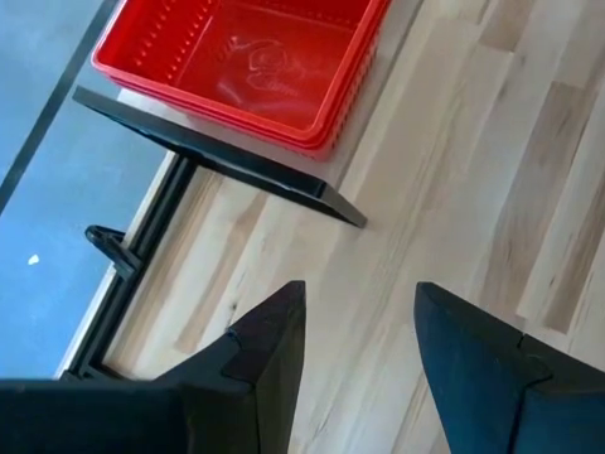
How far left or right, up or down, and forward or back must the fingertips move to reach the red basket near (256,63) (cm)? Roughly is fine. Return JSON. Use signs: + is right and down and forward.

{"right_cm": -7, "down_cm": -7, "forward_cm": 23}

